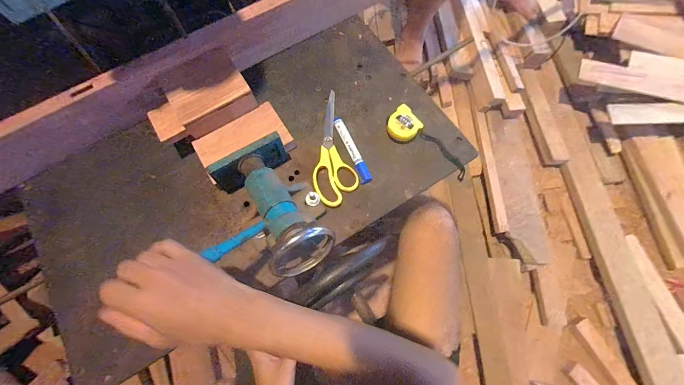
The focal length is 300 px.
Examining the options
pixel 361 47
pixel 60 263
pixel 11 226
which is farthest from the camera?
pixel 60 263

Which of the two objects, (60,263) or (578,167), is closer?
(60,263)

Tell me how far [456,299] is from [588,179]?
721 mm

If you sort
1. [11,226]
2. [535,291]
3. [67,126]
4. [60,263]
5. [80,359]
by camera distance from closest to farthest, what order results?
[80,359] < [67,126] < [11,226] < [60,263] < [535,291]

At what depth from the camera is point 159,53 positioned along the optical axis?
1.634 feet

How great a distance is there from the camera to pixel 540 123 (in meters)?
1.218

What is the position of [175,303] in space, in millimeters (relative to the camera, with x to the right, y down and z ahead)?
(-165, 110, 295)

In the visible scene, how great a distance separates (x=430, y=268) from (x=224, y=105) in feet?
1.439

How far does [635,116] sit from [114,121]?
157.3cm

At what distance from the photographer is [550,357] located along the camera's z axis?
3.204 feet

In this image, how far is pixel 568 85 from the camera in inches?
48.61

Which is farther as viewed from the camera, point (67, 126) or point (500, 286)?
point (500, 286)

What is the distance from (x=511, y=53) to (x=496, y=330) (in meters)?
1.067

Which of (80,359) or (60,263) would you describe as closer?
(80,359)

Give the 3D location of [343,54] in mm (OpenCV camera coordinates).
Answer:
(4, -289, 624)

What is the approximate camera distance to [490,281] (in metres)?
0.998

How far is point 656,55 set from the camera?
1.116 m

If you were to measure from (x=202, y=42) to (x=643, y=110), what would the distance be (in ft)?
4.664

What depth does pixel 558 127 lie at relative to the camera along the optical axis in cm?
120.9

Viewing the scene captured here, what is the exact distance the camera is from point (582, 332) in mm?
1015

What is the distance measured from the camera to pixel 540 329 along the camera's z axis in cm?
100.2

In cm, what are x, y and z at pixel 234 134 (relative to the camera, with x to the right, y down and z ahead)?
(-19.3, -10.5, 53.4)

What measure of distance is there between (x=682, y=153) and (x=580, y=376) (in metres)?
0.954
